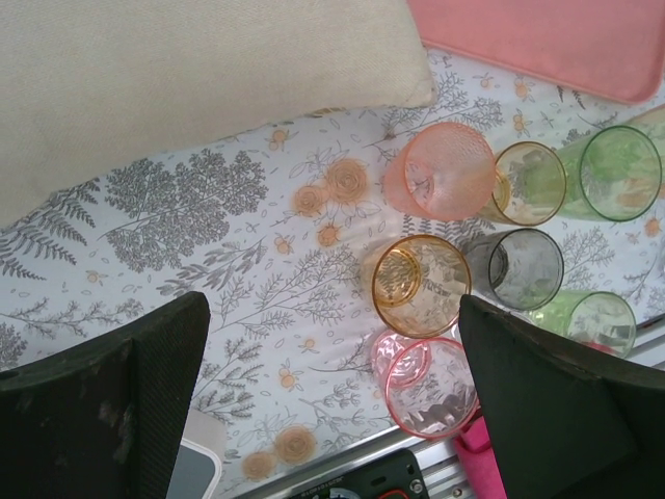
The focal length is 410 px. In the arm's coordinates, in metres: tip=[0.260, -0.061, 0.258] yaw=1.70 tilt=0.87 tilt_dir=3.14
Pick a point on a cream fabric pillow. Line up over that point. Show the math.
Cream fabric pillow: at (111, 82)
Spot straight below the gripper: (295, 268)
Gap right in the picture ≈ -0.120 m
Gap up in the picture ≈ 0.122 m
Picture right, in the arm's axes = (cos(yaw), sin(yaw)) = (cos(1.70), sin(1.70)) = (-0.129, 0.992)
Picture up, in the arm's axes = (-sin(yaw), cos(yaw)) = (-0.992, -0.129)
Move = gap right × picture right + gap up × picture up = -0.120 × (-0.129, 0.992) + 0.122 × (-0.992, -0.129) = (-0.106, -0.135) m
Goal = tip + move = (0.260, -0.061) + (-0.106, -0.135) = (0.154, -0.196) m
Length of the move = √((-0.106)² + (-0.135)²) = 0.172 m
Already lined up (within 0.02 m)? 0.172 ≥ 0.02, so no
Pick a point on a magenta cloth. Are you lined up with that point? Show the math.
Magenta cloth: at (474, 451)
Spot straight below the gripper: (295, 268)
Gap right in the picture ≈ 0.175 m
Gap up in the picture ≈ -0.182 m
Picture right, in the arm's axes = (cos(yaw), sin(yaw)) = (cos(1.70), sin(1.70)) = (-0.129, 0.992)
Picture up, in the arm's axes = (-sin(yaw), cos(yaw)) = (-0.992, -0.129)
Move = gap right × picture right + gap up × picture up = 0.175 × (-0.129, 0.992) + (-0.182) × (-0.992, -0.129) = (0.158, 0.197) m
Goal = tip + move = (0.260, -0.061) + (0.158, 0.197) = (0.418, 0.136) m
Length of the move = √(0.158² + 0.197²) = 0.253 m
Lined up (within 0.02 m)? 0.253 ≥ 0.02, so no
